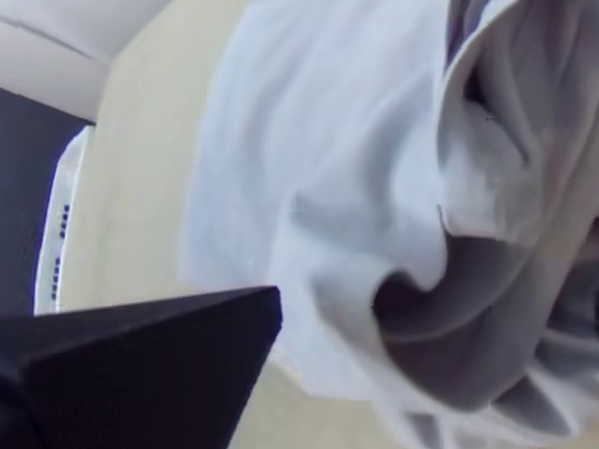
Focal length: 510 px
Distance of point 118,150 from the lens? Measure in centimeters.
65.3 centimeters
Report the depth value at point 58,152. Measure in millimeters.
1649 millimeters
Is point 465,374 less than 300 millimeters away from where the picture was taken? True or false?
True
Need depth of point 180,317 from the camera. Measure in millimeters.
78 millimeters
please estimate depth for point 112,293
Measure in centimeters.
55.0 centimeters
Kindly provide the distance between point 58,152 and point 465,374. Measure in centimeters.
179.8 centimeters
